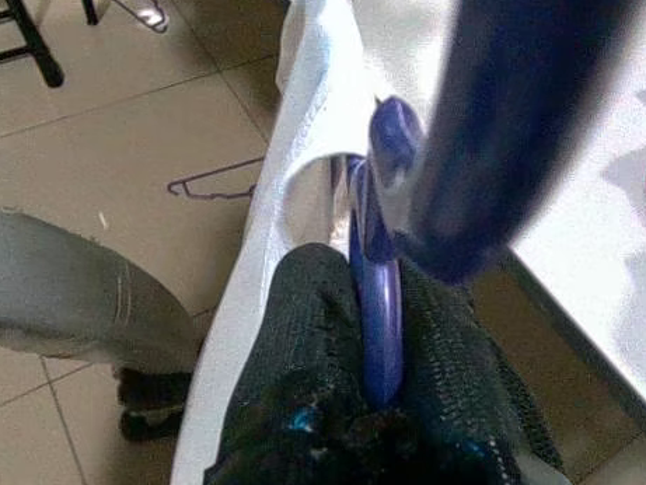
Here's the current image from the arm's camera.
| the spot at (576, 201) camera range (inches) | 12.3 |
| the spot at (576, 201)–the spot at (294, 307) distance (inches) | 11.1 |
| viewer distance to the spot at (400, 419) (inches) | 2.4 |
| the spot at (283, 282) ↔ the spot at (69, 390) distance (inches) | 38.9 |
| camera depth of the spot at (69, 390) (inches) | 37.1 |
